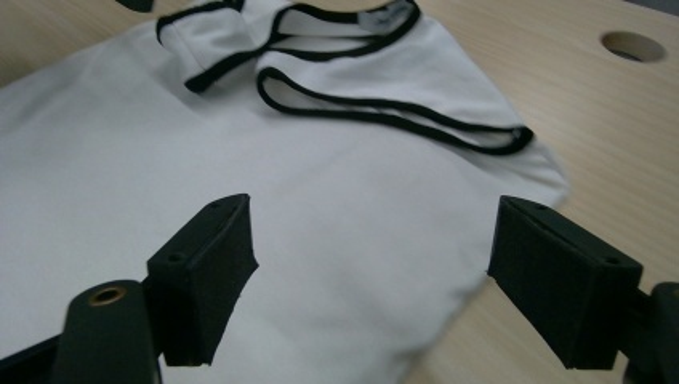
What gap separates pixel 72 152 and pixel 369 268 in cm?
19.2

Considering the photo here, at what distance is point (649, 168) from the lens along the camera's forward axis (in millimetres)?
209

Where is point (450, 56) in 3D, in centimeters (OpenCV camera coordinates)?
(8.4, -10.1, 25.9)

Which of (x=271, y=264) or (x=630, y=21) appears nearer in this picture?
(x=271, y=264)

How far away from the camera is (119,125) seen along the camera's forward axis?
0.225 metres

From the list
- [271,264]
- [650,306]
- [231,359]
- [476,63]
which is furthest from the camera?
[476,63]

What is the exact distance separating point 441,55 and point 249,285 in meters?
0.213

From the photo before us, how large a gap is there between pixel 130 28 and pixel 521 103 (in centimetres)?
32.6

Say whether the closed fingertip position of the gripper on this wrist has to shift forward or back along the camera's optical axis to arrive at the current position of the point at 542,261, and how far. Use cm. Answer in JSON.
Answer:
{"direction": "back", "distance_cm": 3.3}

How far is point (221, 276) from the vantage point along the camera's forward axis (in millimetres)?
77

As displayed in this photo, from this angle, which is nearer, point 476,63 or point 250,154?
point 250,154

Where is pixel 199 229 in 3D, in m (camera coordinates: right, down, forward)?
(-0.031, 0.008, 0.077)

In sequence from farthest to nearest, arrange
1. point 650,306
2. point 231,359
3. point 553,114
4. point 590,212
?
point 553,114 → point 590,212 → point 231,359 → point 650,306

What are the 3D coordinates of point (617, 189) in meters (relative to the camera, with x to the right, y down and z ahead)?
(0.160, -0.001, 0.198)

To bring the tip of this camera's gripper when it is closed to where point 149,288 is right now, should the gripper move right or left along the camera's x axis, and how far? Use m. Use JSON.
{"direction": "left", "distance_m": 0.044}

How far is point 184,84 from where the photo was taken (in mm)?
244

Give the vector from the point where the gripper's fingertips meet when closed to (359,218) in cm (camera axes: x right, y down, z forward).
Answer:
(0.2, 0.7, 7.2)

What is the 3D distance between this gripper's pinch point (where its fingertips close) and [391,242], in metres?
0.068

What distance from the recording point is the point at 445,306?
15.6cm

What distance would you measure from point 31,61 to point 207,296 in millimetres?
319

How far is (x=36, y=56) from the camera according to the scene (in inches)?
10.82

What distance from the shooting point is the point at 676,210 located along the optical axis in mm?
190

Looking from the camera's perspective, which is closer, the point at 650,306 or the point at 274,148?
the point at 650,306

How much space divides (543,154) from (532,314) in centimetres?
16.2

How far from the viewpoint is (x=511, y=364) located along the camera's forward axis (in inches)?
5.61

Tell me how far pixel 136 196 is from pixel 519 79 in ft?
0.896

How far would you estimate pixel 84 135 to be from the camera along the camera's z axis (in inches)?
8.67
